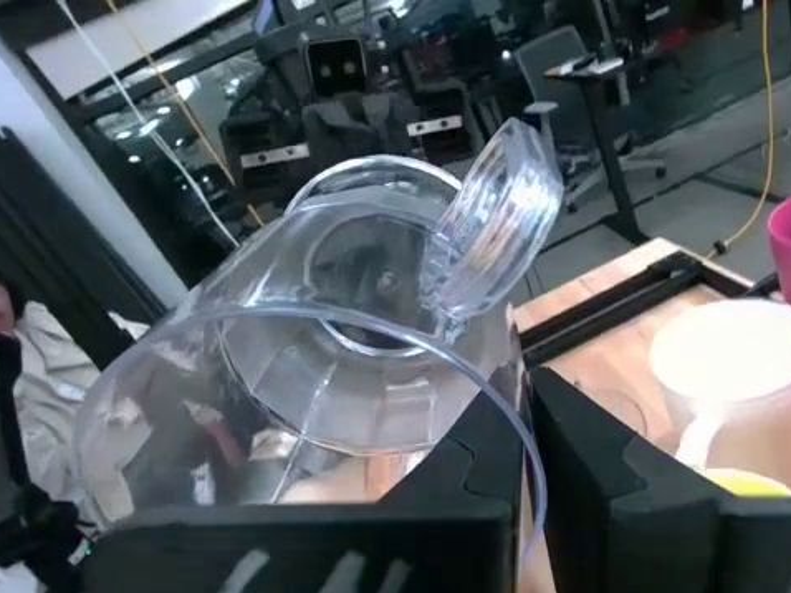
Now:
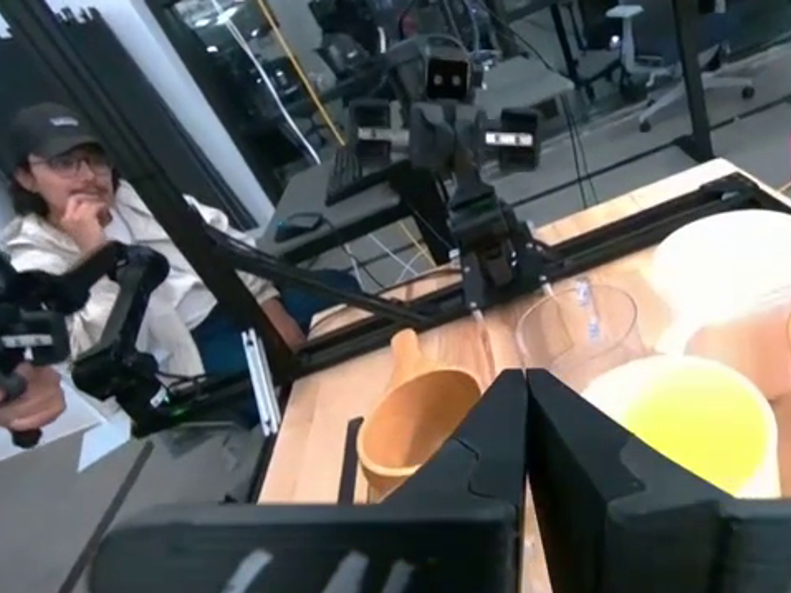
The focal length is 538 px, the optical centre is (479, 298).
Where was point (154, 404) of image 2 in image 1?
[74, 562]
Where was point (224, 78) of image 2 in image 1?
[148, 188]
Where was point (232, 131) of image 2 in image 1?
[159, 240]
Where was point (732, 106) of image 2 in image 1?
[648, 186]
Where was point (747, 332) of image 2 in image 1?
[765, 430]
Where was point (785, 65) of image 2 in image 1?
[688, 147]
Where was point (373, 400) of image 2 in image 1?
hidden
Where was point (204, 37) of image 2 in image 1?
[126, 148]
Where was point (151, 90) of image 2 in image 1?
[69, 204]
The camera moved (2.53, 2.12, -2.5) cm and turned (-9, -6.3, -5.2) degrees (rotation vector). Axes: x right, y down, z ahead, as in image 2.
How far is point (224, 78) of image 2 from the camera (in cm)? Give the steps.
Match in image 1: (148, 188)
Lens distortion: small
With the camera's turn undone = (148, 188) rotated by (9, 6.3, 5.2) degrees = (226, 78)
Parallax in x = 226 - 224 = 2 px, too small to triangulate
Depth by eye: about 367.9 cm
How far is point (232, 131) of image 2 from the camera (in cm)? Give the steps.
Match in image 1: (159, 240)
Lens distortion: small
With the camera's turn undone = (159, 240) rotated by (9, 6.3, 5.2) degrees = (236, 132)
Parallax in x = 236 - 232 = 4 px, too small to triangulate
Depth by eye: about 364.1 cm
